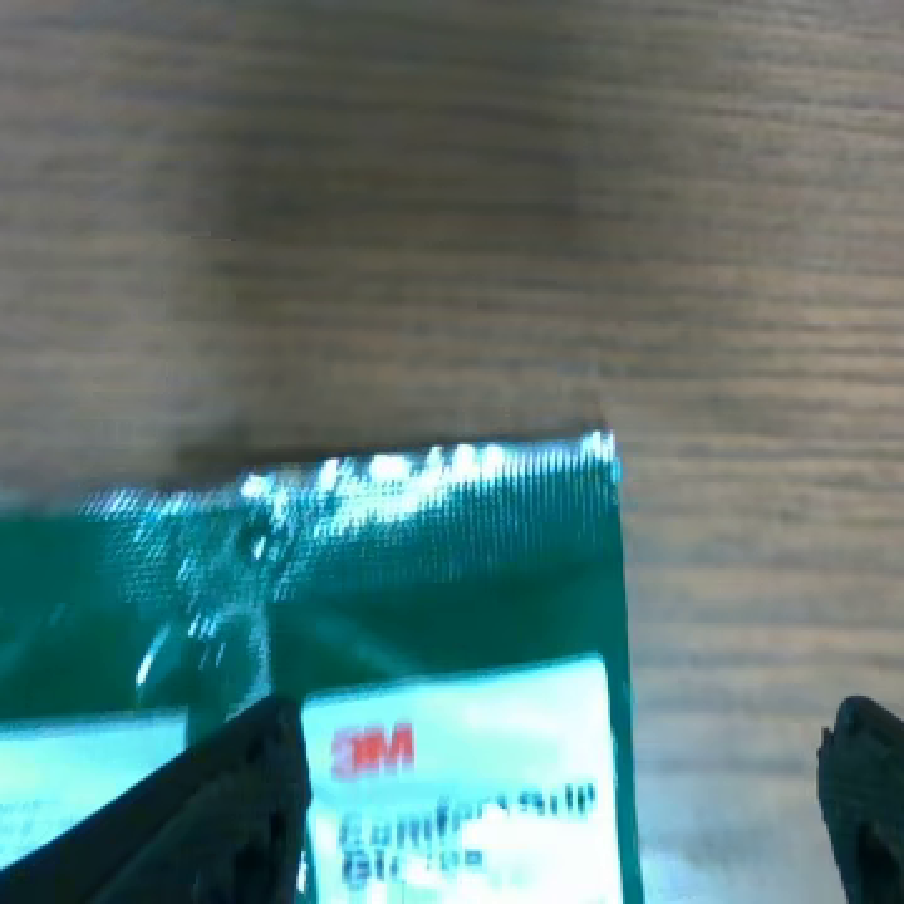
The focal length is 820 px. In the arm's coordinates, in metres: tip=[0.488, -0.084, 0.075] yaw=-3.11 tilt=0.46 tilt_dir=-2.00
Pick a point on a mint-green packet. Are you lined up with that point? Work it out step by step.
Mint-green packet: pixel (387, 586)
Going straight down, the gripper lands at: (486, 610)
Gap right in the image ≈ -0.019 m
Gap up in the image ≈ 0.006 m
Image right, in the arm's axes = (cos(yaw), sin(yaw)) = (cos(-3.11), sin(-3.11)) = (-1.000, -0.032)
Image up, in the arm's axes = (-sin(yaw), cos(yaw)) = (0.032, -1.000)
Move = gap right × image right + gap up × image up = -0.019 × (-1.000, -0.032) + 0.006 × (0.032, -1.000) = (0.019, -0.005) m
Target = tip + move = (0.488, -0.084) + (0.019, -0.005) = (0.507, -0.089) m
Distance to move = √(0.019² + (-0.005)²) = 0.01965 m
Lined up (within 0.02 m)? 0.01965 < 0.02, so yes
